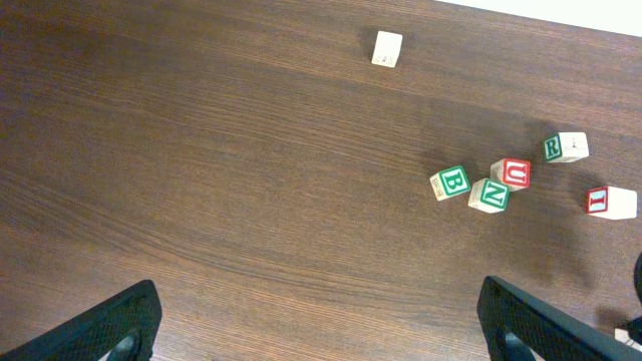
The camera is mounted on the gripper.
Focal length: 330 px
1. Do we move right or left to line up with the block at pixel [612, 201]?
Right
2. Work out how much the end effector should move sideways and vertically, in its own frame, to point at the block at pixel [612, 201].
32.7 cm right, then 10.7 cm down
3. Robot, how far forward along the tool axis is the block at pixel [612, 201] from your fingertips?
About 24.6 cm
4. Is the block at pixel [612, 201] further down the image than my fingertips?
No
